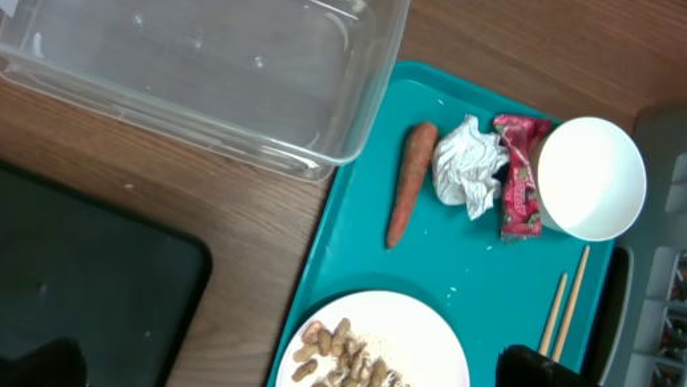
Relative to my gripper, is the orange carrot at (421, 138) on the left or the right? right
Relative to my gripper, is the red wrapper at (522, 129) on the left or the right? right
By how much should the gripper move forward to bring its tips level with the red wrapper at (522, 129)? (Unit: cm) 34.8 cm
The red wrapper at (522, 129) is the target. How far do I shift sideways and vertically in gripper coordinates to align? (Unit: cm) right by 22.9 cm and down by 4.5 cm
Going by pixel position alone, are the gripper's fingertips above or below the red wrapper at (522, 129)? below
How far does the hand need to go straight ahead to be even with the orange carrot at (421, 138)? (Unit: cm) 32.7 cm
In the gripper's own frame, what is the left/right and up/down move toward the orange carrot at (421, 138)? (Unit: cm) right by 12.3 cm and down by 4.9 cm
